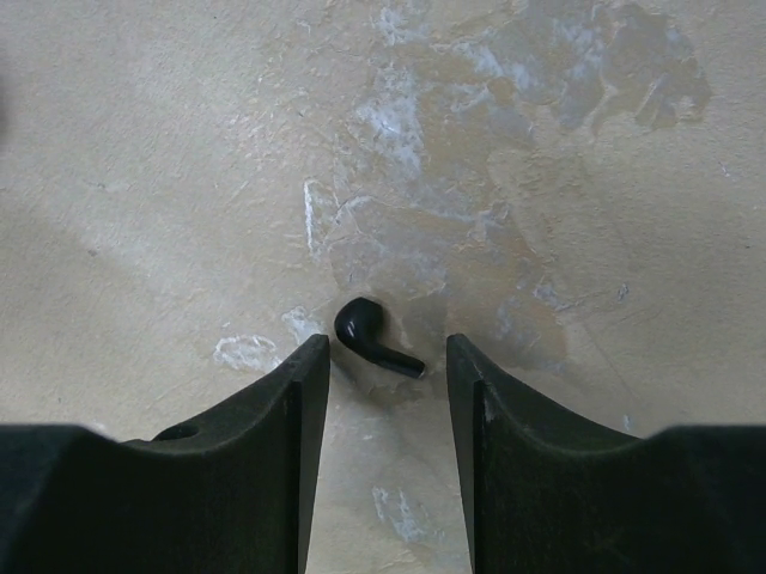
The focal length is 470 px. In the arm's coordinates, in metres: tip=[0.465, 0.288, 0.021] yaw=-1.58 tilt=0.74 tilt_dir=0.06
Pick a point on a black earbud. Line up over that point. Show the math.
Black earbud: pixel (374, 337)
Where the gripper would land: (387, 341)
Gap right in the picture ≈ -0.004 m
Gap up in the picture ≈ 0.001 m
Picture right, in the arm's axes = (cos(yaw), sin(yaw)) = (cos(-1.58), sin(-1.58)) = (-0.009, -1.000)
Picture up, in the arm's axes = (-sin(yaw), cos(yaw)) = (1.000, -0.009)
Move = gap right · picture right + gap up · picture up = -0.004 · (-0.009, -1.000) + 0.001 · (1.000, -0.009) = (0.001, 0.004) m
New position = tip + move = (0.465, 0.288) + (0.001, 0.004) = (0.466, 0.292) m
Distance to move = √(0.001² + 0.004²) = 0.004 m
Lined up before the move (within 0.02 m)? 0.004 < 0.02, so yes
